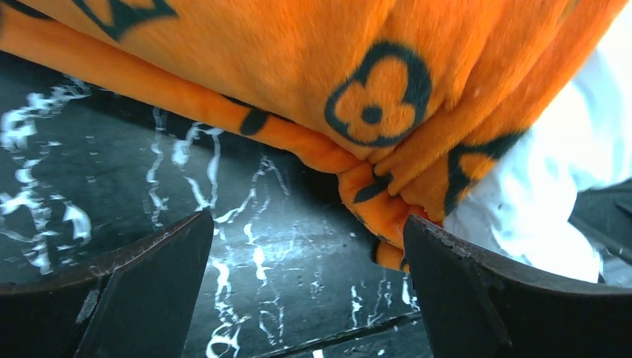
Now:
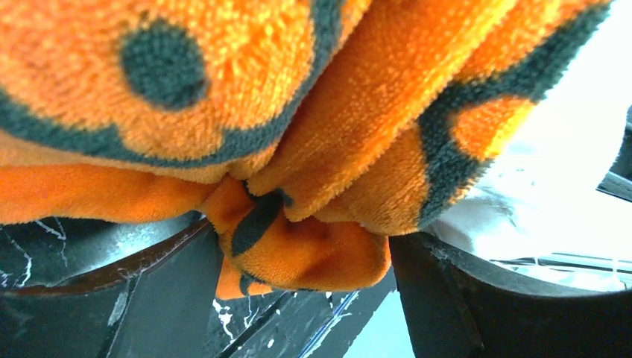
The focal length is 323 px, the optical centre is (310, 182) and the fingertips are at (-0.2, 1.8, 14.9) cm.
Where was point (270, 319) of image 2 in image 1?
[387, 331]
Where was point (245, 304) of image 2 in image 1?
[373, 304]
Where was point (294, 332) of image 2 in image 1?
[403, 356]
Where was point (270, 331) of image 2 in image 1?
[384, 341]
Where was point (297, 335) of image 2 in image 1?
out of view
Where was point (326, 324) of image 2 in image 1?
out of view
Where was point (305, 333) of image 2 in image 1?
out of view
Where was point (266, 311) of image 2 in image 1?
[386, 321]
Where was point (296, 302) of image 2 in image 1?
[412, 330]
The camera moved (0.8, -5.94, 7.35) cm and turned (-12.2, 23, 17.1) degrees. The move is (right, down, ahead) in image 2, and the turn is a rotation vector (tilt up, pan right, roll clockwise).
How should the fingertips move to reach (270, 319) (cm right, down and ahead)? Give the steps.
Same point in image 1: (387, 331)
Lens distortion: small
Corrected for the turn = (387, 331) rotated by (12.2, -23, -17.1) degrees = (283, 243)
Parallax in y = 243 - 319 = -76 px
Pixels from centre = 243 - 182 = 61 px
Depth = (focal length · move down - pixels from centre · move ahead) / parallax = (323 · (-5.94) - 61 · 7.35) / (-76) = (-1918.62 - 448.35) / (-76) = -2366.97 / (-76) = 31.1 cm
Right of the camera = (x - centre x) · depth / focal length = (270 - 310) · 31.1 / 323 = -3.9 cm
Down from the camera = (y - centre y) · depth / focal length = (319 - 182) · 31.1 / 323 = 13.2 cm
Offset = (right, down, depth) - fingertips = (-3.9, 13.2, 31.1) - (-0.2, 1.8, 14.9) = (-3.7, 11.4, 16.2) cm
Would closing now pinch that exact spot? no
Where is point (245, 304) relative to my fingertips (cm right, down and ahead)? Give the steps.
Same point in image 1: (373, 304)
Lens distortion: small
Corrected for the turn = (373, 304) rotated by (12.2, -23, -17.1) degrees = (265, 226)
Parallax in y = 226 - 304 = -78 px
Pixels from centre = 226 - 182 = 44 px
Depth = (focal length · move down - pixels from centre · move ahead) / parallax = (323 · (-5.94) - 44 · 7.35) / (-78) = (-1918.62 - 323.4) / (-78) = -2242.02 / (-78) = 28.7 cm
Right of the camera = (x - centre x) · depth / focal length = (245 - 310) · 28.7 / 323 = -5.8 cm
Down from the camera = (y - centre y) · depth / focal length = (304 - 182) · 28.7 / 323 = 10.8 cm
Offset = (right, down, depth) - fingertips = (-5.8, 10.8, 28.7) - (-0.2, 1.8, 14.9) = (-5.6, 9.0, 13.8) cm
Would closing now pinch that exact spot? no
